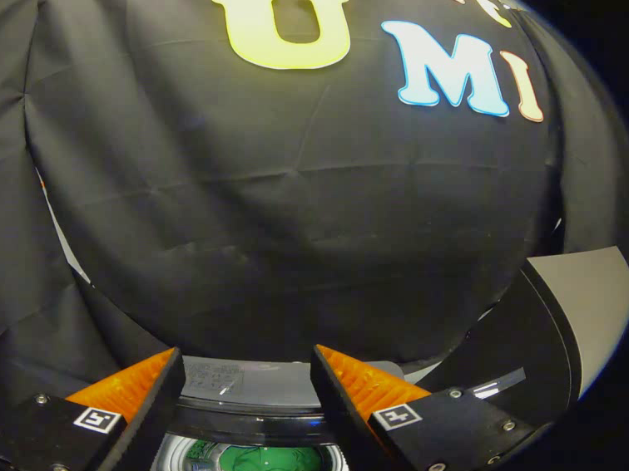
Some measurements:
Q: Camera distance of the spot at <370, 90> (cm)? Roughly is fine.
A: Looks like 51 cm.
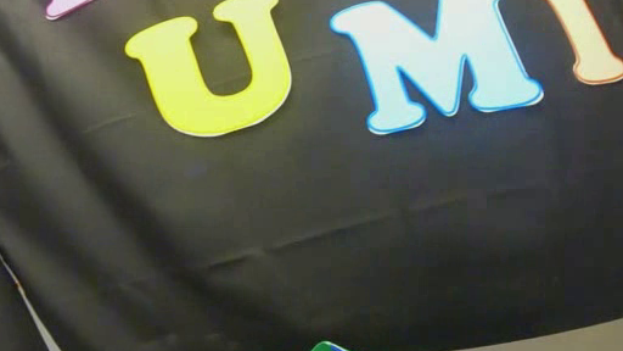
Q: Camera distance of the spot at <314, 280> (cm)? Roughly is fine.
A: Looks like 75 cm.
